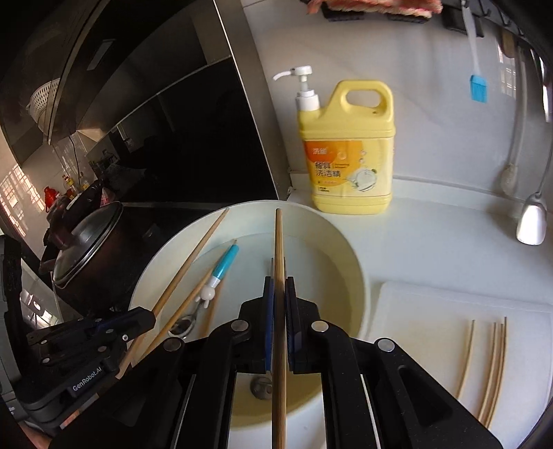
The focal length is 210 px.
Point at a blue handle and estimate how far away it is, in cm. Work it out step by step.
Pixel: (227, 259)
Edge pixels: (216, 277), (236, 244)
Apparent span = √((236 − 216)² + (277 − 244)²) = 39 px
Real span ≈ 5.4 cm
Depth = focal length × real span ÷ apparent span = 210 × 5.4 ÷ 39 = 29.1 cm
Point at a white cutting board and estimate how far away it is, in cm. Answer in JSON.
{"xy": [429, 322], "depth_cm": 18.3}
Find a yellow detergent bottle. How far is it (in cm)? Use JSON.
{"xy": [348, 141], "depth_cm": 25.2}
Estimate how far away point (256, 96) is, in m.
0.286
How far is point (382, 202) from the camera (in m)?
0.311
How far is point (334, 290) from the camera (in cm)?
23.7
